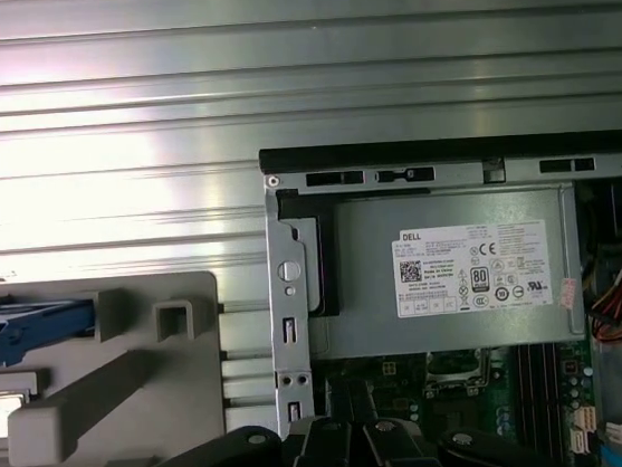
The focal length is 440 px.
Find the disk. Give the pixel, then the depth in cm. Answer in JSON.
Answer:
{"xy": [18, 331], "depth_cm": 24.5}

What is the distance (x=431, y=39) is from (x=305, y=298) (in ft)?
0.951

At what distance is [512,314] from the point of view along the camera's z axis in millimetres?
217

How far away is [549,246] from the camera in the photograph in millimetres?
218

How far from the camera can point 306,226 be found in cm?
20.4

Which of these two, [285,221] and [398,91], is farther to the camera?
[398,91]

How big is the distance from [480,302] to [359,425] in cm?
12.3

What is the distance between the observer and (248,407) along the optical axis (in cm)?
37.1

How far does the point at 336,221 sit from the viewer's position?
0.216 meters

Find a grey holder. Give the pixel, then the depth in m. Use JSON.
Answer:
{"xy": [124, 380], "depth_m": 0.328}

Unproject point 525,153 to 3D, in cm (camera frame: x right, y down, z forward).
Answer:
(10.3, -3.8, 20.9)

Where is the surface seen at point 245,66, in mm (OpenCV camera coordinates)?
(-57, -144, 380)

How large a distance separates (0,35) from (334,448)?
44.8 centimetres

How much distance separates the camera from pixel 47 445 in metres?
0.224

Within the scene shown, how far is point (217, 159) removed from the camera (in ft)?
1.237

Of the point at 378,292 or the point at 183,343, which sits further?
the point at 183,343

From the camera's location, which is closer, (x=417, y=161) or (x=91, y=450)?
(x=417, y=161)

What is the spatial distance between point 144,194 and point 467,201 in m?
0.271

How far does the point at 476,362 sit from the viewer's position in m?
0.352
